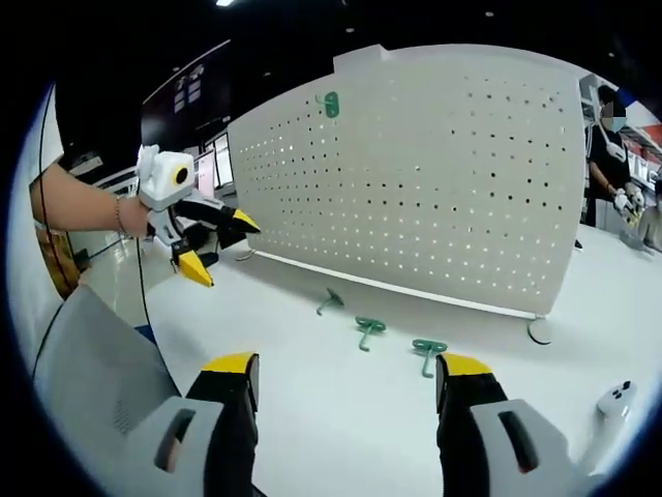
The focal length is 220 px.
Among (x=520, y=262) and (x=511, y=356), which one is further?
(x=520, y=262)

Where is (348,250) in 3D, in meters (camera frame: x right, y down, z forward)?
(0.009, -0.008, 0.395)

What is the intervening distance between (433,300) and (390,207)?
166mm

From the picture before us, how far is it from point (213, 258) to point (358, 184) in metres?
0.481

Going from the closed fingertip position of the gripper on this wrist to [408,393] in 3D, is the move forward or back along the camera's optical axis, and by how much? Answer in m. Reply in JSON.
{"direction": "forward", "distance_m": 0.065}

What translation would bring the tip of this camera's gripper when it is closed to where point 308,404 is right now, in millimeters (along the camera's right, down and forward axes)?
(-48, 106, 65)

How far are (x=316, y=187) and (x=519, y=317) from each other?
0.413m

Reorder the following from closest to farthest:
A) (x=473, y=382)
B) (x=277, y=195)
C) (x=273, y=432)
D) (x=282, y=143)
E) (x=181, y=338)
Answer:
(x=473, y=382) < (x=273, y=432) < (x=181, y=338) < (x=282, y=143) < (x=277, y=195)

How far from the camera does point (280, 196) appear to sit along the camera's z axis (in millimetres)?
436

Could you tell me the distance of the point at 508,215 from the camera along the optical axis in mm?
221

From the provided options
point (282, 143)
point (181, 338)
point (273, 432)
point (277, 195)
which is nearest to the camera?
point (273, 432)

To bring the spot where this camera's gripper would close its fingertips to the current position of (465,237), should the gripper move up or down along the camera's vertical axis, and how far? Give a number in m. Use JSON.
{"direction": "up", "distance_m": 0.078}

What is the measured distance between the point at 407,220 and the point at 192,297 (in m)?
0.463

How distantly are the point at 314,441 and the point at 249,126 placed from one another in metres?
0.566

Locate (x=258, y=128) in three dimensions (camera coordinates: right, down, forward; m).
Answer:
(-0.186, -0.273, 0.394)

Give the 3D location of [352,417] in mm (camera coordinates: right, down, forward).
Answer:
(9, 164, 175)

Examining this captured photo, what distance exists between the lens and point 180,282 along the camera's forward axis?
472 millimetres

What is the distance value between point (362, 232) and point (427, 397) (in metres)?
0.266

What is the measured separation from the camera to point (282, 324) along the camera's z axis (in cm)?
31.8

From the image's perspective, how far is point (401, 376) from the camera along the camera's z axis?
8.50 inches

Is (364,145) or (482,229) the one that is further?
(364,145)

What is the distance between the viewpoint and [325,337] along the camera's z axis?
0.948 ft

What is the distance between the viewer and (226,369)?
0.075 m

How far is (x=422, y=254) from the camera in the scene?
0.317 metres

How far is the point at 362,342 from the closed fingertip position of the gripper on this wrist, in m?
0.152

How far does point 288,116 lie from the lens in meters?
0.341

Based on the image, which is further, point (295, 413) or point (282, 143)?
point (282, 143)
